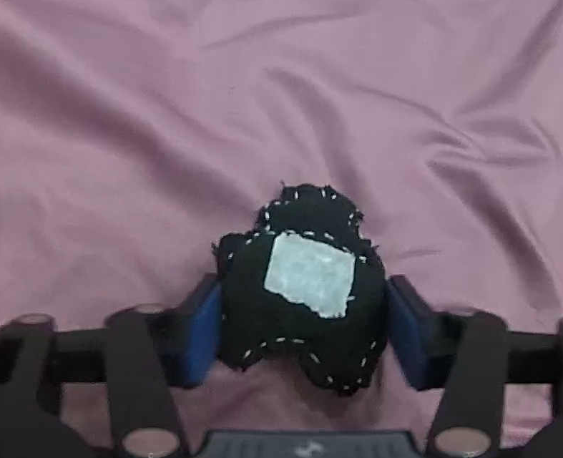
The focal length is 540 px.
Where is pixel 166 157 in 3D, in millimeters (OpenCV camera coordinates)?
(-36, -22, 161)

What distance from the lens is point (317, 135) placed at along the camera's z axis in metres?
0.177

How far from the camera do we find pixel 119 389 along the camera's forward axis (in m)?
0.074

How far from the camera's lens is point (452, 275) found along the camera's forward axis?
17.6cm

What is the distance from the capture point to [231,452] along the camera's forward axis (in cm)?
6.5

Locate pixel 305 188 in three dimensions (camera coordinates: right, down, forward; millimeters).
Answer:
(7, -13, 166)

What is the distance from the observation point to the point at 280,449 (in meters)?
0.065

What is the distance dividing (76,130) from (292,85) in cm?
7.4

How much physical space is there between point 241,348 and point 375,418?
0.054m

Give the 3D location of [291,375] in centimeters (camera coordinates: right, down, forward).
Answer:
(0.3, 4.3, 15.3)

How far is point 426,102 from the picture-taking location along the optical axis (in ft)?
0.630

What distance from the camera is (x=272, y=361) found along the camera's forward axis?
0.152m

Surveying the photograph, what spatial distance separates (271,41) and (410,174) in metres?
0.069

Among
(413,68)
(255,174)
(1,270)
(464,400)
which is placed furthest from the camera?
(413,68)

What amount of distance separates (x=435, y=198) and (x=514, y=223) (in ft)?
0.108

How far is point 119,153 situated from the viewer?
15.9cm

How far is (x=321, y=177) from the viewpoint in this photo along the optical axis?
17.4 cm

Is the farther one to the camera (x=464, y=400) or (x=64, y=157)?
(x=64, y=157)

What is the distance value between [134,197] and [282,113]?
0.186 feet

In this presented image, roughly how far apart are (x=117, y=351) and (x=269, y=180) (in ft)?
0.308

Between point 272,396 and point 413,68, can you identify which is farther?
point 413,68

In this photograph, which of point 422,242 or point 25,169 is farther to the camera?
point 422,242

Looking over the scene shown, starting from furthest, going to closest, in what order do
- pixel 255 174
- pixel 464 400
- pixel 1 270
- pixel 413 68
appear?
pixel 413 68 > pixel 255 174 > pixel 1 270 > pixel 464 400
